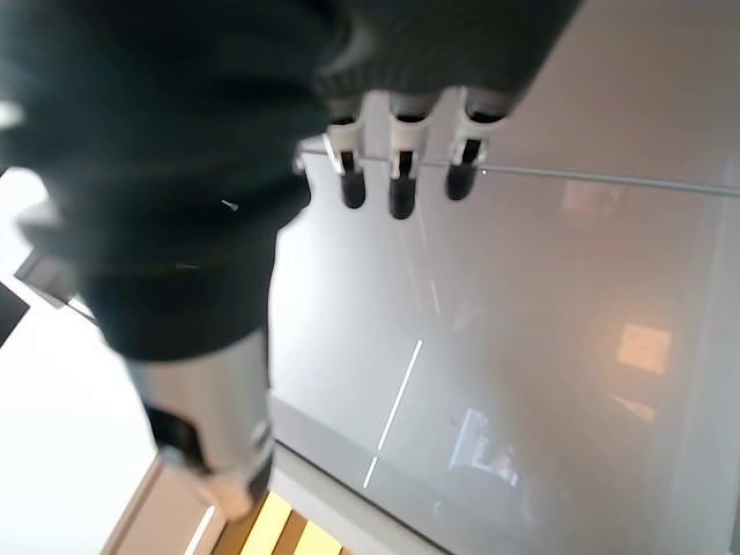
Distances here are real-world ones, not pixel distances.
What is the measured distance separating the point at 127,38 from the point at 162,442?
6.9cm

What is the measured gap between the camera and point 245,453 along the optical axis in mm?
81

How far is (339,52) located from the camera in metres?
0.061

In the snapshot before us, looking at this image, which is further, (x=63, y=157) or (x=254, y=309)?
(x=254, y=309)

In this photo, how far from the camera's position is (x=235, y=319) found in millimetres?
64

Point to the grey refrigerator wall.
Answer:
(555,300)

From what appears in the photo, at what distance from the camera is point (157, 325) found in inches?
2.32

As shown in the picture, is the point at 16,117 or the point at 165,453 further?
the point at 165,453

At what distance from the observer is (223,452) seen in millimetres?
77

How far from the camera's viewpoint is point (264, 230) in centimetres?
6.1

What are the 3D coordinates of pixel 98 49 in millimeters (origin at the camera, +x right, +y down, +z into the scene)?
(-29, -28, 41)

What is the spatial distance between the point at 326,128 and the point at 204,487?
0.258ft

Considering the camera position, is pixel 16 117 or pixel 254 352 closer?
pixel 16 117

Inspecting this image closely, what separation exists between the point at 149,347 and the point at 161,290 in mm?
12

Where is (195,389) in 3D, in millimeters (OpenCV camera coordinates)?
(-29, 17, 67)

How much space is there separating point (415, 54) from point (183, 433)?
0.085 m

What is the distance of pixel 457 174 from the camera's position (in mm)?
171

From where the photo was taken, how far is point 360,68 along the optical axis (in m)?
0.069
